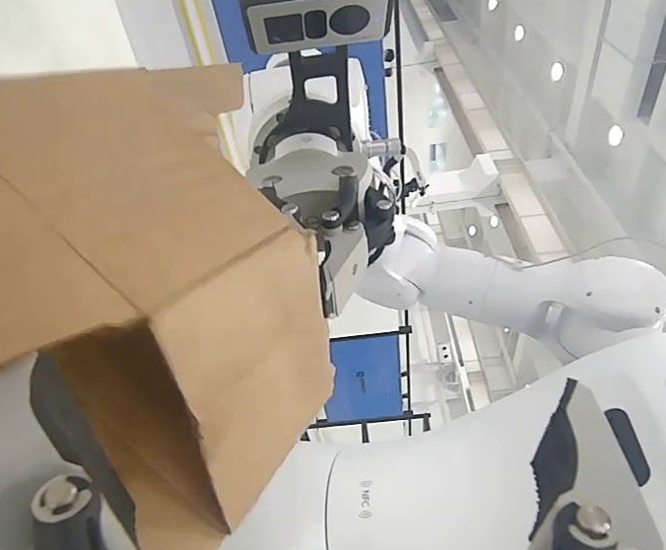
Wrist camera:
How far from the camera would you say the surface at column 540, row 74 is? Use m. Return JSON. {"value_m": 6.41}
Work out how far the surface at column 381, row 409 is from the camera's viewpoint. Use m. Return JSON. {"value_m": 3.99}
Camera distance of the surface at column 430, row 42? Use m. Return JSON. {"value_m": 7.23}
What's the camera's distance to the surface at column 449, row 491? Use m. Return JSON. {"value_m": 0.40}
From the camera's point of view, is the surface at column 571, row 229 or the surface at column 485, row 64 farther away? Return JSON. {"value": "surface at column 485, row 64"}
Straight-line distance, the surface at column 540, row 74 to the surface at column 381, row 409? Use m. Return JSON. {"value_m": 4.92}
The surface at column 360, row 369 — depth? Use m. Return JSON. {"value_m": 4.06}
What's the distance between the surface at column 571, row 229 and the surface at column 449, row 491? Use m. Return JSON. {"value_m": 6.13}
